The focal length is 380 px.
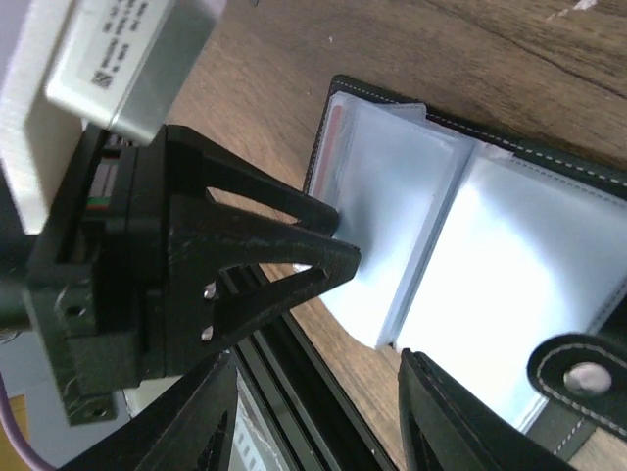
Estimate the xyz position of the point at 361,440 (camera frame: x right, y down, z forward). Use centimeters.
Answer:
(3.1, 12.5, 23.2)

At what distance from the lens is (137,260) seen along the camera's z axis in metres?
0.101

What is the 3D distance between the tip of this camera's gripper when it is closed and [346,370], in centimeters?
12.4

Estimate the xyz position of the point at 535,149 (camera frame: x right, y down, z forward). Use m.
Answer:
(0.070, -0.027, 0.119)

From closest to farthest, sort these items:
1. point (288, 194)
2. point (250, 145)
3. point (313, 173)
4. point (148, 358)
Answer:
point (148, 358) < point (288, 194) < point (313, 173) < point (250, 145)

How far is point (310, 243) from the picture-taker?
135 mm

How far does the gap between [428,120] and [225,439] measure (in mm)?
128

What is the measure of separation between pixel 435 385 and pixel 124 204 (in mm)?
88

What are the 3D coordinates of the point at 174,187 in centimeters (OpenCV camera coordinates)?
(-5.1, -1.8, 14.2)

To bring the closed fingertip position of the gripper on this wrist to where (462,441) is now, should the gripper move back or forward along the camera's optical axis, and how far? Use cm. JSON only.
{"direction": "back", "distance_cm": 3.5}

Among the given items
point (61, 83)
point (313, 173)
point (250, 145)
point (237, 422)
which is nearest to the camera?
point (61, 83)

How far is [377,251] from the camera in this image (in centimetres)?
15.7

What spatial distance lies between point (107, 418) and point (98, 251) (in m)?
0.056

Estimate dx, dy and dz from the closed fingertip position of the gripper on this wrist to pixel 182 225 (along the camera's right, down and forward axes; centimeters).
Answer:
(-3.6, -3.7, 0.6)

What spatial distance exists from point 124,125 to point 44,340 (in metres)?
0.054

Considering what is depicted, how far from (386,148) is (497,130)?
0.039m

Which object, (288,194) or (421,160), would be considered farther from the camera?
(288,194)

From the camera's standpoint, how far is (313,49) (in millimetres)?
200

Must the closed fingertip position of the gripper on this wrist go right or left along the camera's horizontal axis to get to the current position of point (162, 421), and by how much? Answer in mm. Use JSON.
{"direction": "left", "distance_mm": 26}

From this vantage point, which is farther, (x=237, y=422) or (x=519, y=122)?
(x=237, y=422)

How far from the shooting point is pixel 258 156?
0.256 metres

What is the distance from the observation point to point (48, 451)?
8.730 feet

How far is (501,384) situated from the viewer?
0.127 m

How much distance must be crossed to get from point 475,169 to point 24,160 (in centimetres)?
12.8

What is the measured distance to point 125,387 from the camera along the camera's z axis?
0.109 meters

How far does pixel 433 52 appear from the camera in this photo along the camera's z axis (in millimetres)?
147

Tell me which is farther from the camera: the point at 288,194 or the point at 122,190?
the point at 288,194
